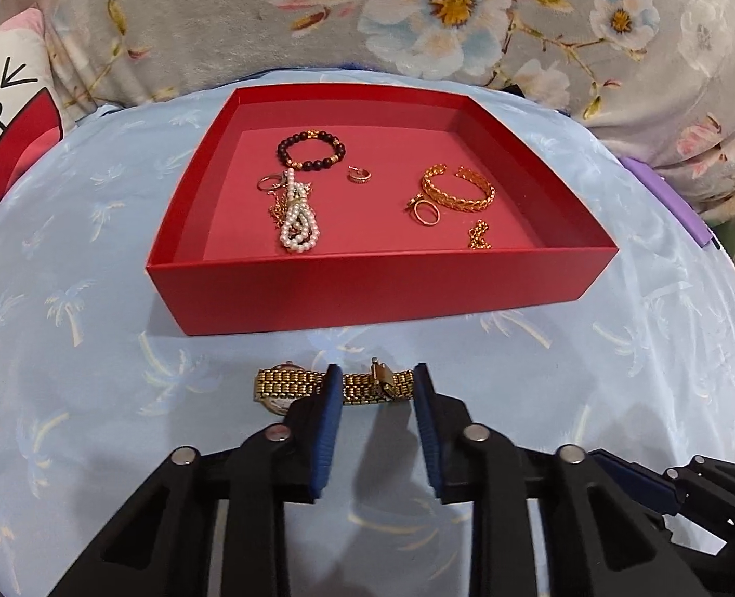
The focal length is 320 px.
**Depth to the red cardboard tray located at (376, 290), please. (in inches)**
5.3 inches from the camera.

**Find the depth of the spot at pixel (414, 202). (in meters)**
About 0.209 meters from the camera.

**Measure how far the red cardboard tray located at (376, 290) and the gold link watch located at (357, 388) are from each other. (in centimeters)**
Roughly 4.2 centimeters.

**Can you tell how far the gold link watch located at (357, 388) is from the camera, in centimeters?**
It's about 13.0 centimeters away.

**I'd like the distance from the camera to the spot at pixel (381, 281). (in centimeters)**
The depth is 13.0 centimeters.

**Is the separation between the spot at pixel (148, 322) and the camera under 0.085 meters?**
nope

